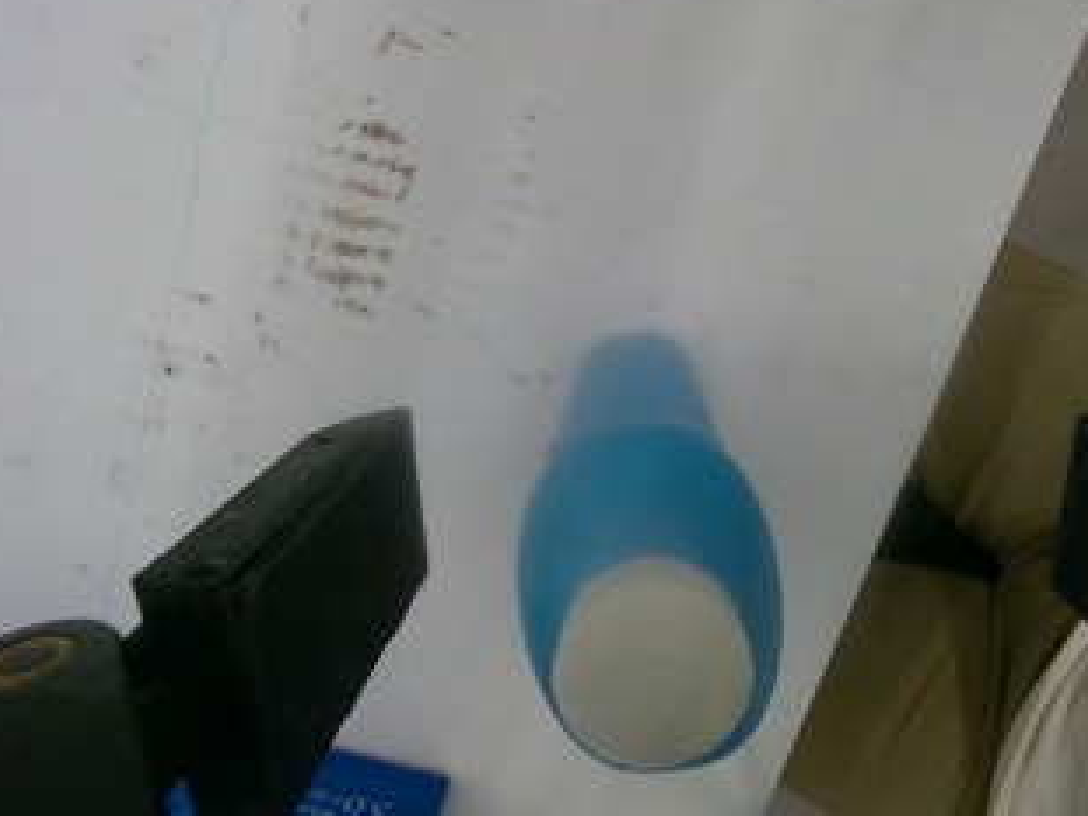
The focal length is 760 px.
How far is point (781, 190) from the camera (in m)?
0.29
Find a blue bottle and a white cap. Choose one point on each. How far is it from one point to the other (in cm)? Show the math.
Blue bottle: at (648, 572), depth ≈ 12.3 cm
White cap: at (652, 663), depth ≈ 11.7 cm
Difference across the image ≈ 1.3 cm
Depth difference = 12.3 - 11.7 = 0.6 cm
Distance = √(difference across the image² + depth difference²) = √(1.3² + 0.6²) = 1.4 cm
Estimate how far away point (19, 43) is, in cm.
27.0
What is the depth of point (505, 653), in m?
0.32
